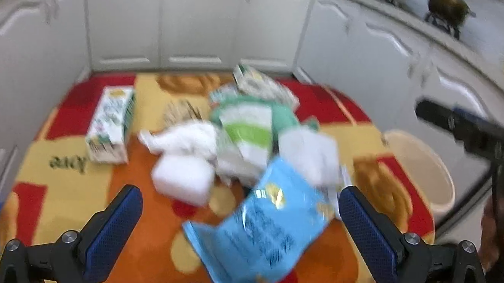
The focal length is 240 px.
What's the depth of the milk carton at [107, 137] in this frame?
22.9 cm
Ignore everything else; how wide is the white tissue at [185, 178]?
6.1 cm
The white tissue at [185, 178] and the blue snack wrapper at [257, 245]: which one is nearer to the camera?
the blue snack wrapper
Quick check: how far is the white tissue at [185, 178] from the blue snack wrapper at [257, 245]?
9.6 cm
